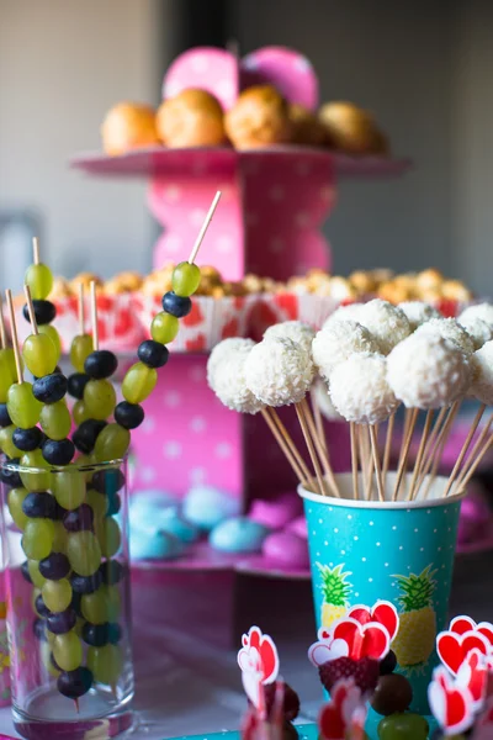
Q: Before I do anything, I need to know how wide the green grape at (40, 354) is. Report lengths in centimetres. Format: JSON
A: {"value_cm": 1.7}
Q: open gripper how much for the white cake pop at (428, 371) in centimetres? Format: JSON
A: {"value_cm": 3.8}
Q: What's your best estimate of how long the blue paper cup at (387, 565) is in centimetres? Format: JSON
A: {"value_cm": 12.9}
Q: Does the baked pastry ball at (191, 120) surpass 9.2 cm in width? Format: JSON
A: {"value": false}
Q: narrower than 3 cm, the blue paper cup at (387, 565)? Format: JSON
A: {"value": false}
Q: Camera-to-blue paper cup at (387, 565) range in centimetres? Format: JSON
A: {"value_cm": 71.1}
